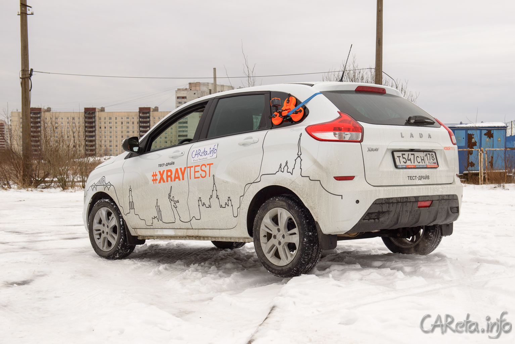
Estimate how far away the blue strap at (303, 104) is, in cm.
391.4
